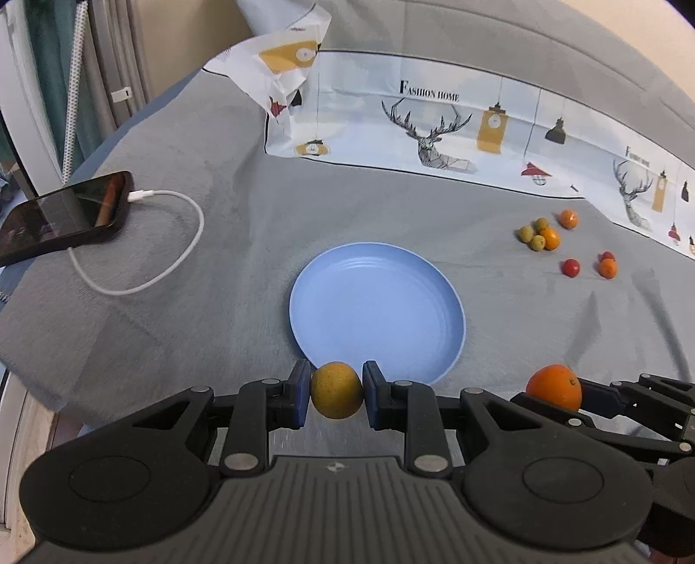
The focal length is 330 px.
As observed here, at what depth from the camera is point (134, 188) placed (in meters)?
0.24

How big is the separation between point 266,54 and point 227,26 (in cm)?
33.4

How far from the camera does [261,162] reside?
47.3cm

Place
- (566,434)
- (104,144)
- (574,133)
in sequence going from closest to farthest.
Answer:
(566,434)
(104,144)
(574,133)

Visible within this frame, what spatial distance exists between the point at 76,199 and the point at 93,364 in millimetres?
149

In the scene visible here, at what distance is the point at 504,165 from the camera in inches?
22.99

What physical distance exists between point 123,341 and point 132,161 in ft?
0.58

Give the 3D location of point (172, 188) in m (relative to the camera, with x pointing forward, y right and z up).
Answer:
(0.265, -0.156, 0.095)

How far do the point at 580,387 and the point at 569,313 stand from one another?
0.32 m

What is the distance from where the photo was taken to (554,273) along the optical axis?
1.412ft

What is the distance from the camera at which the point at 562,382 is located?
0.14 metres

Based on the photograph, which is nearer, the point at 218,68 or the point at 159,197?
the point at 159,197

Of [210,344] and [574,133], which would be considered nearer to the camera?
[210,344]

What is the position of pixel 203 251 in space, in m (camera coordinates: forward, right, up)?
(0.302, -0.135, 0.039)

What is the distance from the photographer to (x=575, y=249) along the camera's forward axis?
468mm

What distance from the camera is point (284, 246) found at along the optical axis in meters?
0.41

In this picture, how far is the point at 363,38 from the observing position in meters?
0.47

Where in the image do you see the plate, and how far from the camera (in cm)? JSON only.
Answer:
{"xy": [376, 312], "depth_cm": 36.1}

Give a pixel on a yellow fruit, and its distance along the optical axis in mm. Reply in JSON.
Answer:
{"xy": [335, 390], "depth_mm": 125}
